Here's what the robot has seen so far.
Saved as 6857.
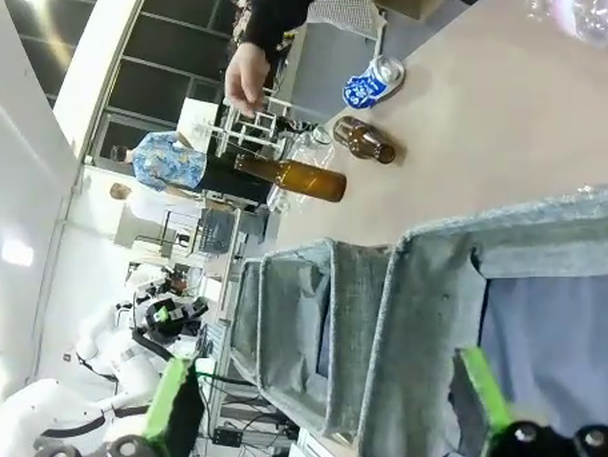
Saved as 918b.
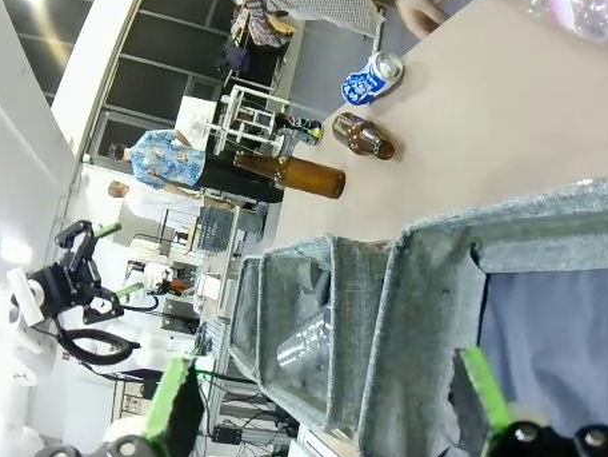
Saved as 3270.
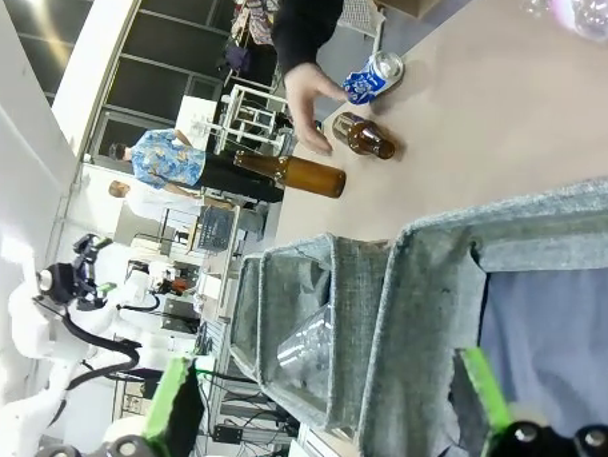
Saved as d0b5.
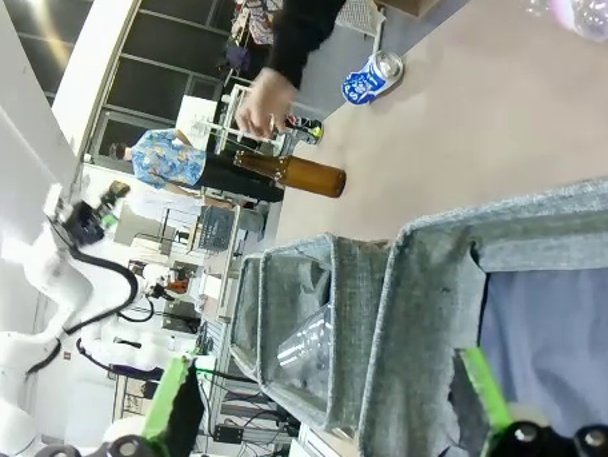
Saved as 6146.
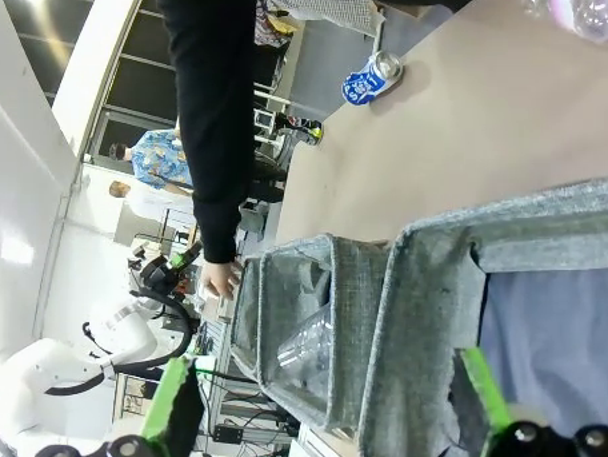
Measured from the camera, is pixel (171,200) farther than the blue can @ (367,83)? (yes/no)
yes
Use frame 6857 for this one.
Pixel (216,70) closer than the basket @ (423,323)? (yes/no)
no
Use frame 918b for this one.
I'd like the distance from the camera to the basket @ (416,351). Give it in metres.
0.43 m
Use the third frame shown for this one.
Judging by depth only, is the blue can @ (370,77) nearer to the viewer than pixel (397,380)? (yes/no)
no
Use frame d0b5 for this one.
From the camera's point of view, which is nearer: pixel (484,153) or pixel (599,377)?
pixel (599,377)
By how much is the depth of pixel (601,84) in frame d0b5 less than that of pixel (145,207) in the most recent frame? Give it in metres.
4.90 m
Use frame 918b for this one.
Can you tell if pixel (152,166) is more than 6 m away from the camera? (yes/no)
no
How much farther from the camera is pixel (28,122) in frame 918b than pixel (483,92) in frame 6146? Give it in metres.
3.24 m
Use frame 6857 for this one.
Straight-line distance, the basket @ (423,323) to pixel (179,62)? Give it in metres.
6.39 m
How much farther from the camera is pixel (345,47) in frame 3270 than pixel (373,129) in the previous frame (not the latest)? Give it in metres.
3.18 m
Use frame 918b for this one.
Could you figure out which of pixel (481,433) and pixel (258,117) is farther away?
pixel (258,117)
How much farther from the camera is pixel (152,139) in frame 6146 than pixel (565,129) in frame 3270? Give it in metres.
4.18 m
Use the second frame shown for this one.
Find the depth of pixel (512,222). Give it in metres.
0.34 m
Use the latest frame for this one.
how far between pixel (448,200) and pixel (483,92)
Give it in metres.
0.13 m
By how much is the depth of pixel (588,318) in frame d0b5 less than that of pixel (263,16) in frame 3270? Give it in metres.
2.48 m
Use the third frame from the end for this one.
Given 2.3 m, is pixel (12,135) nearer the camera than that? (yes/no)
no
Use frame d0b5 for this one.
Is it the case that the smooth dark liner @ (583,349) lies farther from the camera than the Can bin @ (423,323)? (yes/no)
no
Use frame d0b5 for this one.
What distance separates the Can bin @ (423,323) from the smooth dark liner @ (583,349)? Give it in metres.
0.17 m
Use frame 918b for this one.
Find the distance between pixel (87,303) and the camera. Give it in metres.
0.65 m
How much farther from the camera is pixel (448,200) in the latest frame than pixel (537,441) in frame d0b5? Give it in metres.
0.42 m
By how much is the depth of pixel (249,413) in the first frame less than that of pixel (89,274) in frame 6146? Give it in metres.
2.91 m
